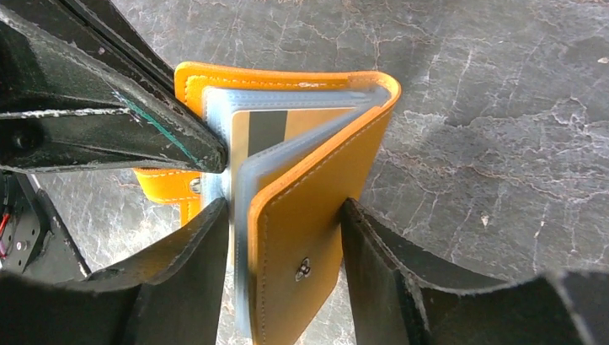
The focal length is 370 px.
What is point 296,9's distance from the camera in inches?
8.74

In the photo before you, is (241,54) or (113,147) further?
(241,54)

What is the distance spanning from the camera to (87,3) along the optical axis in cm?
10.9

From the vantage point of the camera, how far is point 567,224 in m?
0.14

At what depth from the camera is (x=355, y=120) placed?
123 millimetres

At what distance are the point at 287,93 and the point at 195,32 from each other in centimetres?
18.8

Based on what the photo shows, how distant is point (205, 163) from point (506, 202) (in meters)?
0.12

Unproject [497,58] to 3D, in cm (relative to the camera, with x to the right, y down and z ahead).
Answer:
(8.5, -5.0, 16.2)

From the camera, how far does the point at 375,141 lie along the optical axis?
134 mm

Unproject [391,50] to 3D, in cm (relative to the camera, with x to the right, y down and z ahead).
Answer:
(4.5, -6.3, 18.8)

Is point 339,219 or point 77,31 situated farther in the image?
point 339,219

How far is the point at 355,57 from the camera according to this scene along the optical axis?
198 millimetres

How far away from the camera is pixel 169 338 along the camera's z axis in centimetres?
7.0

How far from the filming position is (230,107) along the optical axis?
0.376 feet

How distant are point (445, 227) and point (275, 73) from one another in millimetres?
105

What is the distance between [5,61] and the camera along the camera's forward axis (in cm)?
11.2

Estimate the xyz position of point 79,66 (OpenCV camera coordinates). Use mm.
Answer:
(-69, -33, 108)

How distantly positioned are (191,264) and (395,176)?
0.396ft

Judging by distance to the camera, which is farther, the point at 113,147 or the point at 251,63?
the point at 251,63

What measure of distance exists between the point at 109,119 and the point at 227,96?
0.144 feet

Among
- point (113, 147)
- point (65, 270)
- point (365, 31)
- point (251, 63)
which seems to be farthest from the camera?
point (65, 270)

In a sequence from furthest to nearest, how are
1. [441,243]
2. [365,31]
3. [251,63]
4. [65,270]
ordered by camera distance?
[65,270], [251,63], [365,31], [441,243]

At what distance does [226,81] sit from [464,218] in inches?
4.64
